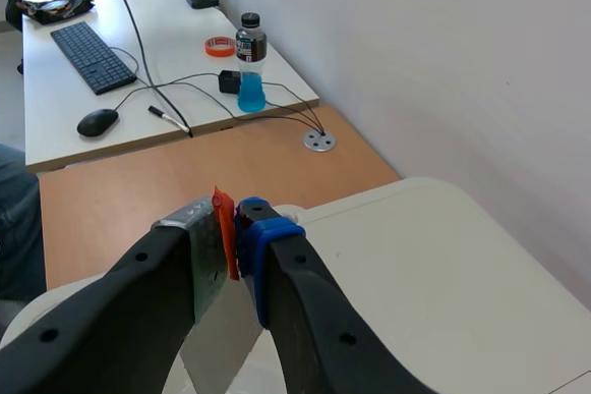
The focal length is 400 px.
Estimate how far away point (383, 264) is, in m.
0.438
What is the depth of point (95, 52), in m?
1.104
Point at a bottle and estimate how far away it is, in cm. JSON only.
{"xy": [250, 37], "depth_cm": 82.6}
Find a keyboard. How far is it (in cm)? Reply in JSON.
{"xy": [101, 68], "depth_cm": 105.0}
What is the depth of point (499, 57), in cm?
55.2
